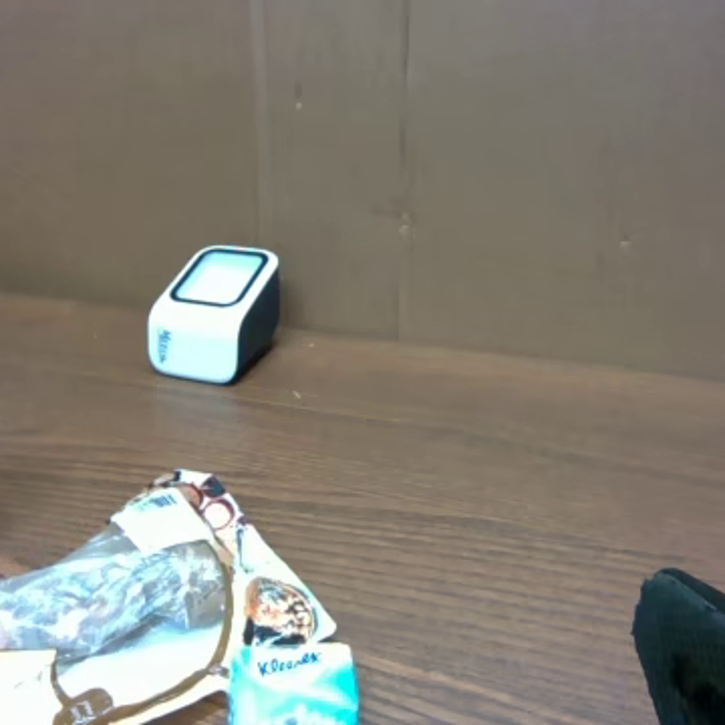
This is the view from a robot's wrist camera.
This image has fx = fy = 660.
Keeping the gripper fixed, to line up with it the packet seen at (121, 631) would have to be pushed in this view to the right.
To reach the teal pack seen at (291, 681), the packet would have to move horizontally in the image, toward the right.
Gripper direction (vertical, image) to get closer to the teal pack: down.
